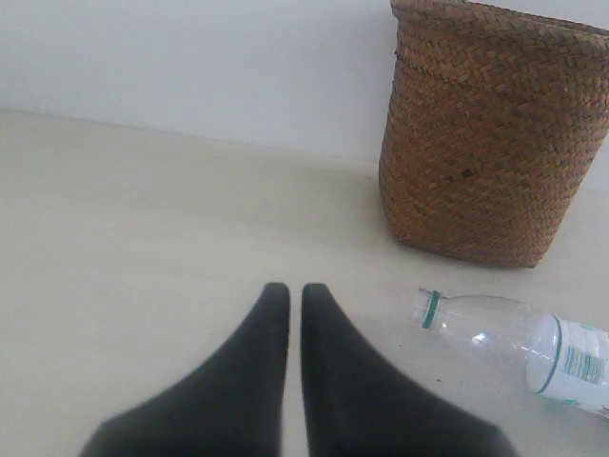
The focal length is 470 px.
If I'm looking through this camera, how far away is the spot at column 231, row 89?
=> 66cm.
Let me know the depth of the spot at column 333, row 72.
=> 64cm.
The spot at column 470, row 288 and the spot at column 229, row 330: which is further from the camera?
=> The spot at column 470, row 288.
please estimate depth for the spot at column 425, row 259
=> 50cm.
